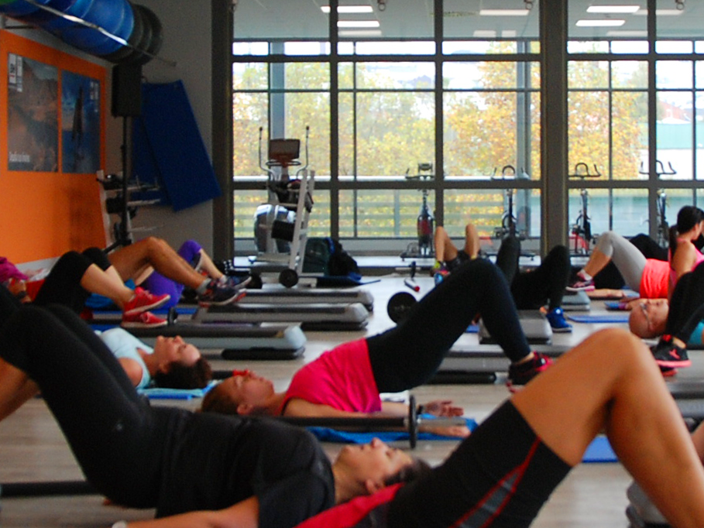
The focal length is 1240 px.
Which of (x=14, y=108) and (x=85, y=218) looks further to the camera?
(x=85, y=218)

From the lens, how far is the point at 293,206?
37.9 ft

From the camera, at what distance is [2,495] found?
3.59 meters

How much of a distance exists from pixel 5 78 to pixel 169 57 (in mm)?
3249

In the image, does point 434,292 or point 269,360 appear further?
point 269,360

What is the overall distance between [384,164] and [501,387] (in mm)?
7820

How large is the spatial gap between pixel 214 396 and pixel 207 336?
122 inches

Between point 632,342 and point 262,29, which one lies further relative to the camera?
point 262,29

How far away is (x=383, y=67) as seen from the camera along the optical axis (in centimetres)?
1342

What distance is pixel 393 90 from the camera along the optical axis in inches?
528

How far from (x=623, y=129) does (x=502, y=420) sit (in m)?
11.8

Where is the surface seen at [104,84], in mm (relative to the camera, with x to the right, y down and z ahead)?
(-2572, -1860, 12772)

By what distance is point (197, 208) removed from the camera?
12885mm

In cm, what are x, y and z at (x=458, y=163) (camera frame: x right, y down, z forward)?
(115, -108, 1348)

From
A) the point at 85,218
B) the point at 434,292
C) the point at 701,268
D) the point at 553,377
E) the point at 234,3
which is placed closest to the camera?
the point at 553,377

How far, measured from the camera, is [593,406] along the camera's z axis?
203 centimetres

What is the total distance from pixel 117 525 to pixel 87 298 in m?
3.87

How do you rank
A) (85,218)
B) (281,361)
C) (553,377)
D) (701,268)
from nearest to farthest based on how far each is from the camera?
(553,377) < (701,268) < (281,361) < (85,218)

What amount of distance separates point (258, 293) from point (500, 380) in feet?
10.5

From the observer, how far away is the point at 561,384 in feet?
6.69

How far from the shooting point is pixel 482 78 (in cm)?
1340

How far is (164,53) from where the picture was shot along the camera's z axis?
12912 millimetres

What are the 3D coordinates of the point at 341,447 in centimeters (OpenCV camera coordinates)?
(-4, 62, 417)
